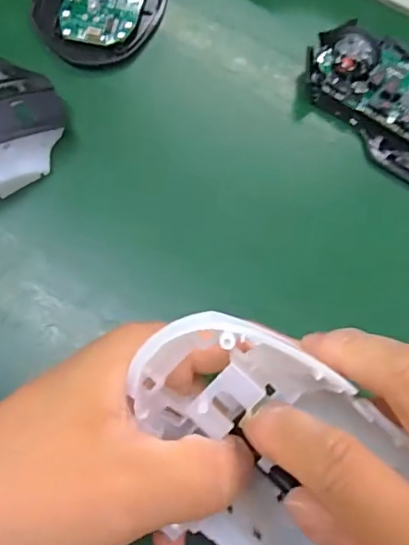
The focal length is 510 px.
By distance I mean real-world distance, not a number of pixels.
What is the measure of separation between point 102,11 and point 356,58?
0.473 feet

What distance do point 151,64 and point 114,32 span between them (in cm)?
2.7

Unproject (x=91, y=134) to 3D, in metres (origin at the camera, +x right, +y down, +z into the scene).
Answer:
(-0.061, -0.075, 0.274)

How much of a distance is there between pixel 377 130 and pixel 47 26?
0.194 m

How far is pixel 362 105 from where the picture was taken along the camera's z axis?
0.276m

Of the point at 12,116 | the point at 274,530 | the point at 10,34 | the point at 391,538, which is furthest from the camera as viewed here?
the point at 10,34

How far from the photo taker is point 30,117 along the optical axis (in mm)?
253

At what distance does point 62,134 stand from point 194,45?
0.095 m

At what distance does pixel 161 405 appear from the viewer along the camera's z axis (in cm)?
16.6

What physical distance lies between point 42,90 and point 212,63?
10.0 cm

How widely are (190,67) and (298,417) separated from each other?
0.217 m

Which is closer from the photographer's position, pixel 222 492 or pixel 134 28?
pixel 222 492

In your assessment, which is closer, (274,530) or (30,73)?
(274,530)

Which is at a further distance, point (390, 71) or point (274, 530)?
point (390, 71)

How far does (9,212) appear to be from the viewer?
25.7 centimetres

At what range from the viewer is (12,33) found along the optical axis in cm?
28.2

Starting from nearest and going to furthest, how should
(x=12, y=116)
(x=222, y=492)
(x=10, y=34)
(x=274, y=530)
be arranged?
(x=222, y=492)
(x=274, y=530)
(x=12, y=116)
(x=10, y=34)

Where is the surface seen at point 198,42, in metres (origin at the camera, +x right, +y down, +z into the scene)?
(-0.004, -0.134, 0.295)

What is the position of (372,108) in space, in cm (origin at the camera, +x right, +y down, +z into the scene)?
(8.9, -8.7, 27.5)

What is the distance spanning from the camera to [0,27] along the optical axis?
0.284 meters

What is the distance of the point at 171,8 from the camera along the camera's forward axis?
297mm

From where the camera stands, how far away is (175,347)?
15.7cm

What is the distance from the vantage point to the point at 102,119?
0.277m
